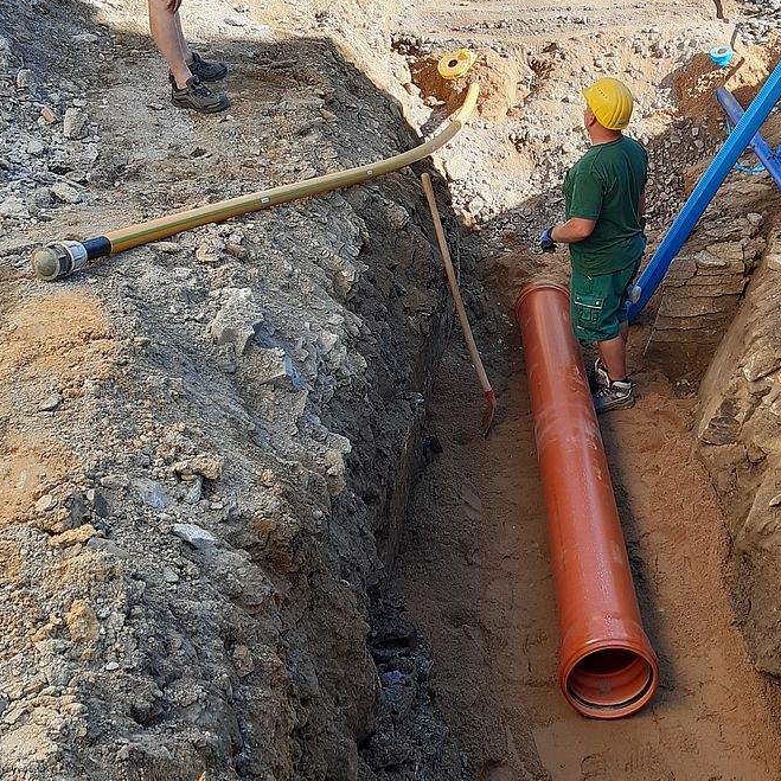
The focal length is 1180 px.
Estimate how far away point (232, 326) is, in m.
4.602
